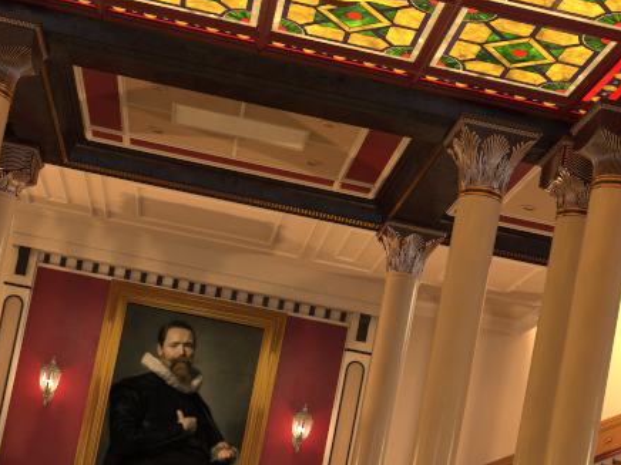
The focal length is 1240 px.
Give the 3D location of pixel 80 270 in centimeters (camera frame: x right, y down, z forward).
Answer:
(-323, 56, 1767)

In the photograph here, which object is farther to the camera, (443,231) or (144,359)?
(144,359)

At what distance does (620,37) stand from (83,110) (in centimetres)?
559

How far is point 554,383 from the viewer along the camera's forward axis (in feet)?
32.0

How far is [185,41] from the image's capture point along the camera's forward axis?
10.3 metres

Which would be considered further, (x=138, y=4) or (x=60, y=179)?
(x=60, y=179)

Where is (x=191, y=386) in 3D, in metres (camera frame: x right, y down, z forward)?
(-1.66, 2.17, 17.46)

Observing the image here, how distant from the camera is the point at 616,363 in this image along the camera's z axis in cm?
1857

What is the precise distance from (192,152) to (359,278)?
5.07 metres

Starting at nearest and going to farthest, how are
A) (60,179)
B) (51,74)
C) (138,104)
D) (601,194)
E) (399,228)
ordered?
1. (601,194)
2. (51,74)
3. (138,104)
4. (399,228)
5. (60,179)

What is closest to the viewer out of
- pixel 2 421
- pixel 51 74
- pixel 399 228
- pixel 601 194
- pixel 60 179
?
pixel 601 194

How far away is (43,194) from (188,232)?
196 centimetres

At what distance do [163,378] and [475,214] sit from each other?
8.45 meters

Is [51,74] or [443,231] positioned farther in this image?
[443,231]

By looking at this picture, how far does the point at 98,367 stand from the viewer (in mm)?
17339

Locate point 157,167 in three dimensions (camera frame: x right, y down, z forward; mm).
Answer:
(-1634, -663, 13510)

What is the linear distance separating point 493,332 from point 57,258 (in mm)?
6441

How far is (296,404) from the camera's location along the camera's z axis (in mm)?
17596

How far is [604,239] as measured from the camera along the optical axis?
921cm

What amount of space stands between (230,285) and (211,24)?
7930mm

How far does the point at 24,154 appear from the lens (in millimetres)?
12815

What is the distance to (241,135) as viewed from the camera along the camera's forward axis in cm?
1243

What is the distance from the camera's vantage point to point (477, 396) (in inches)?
716
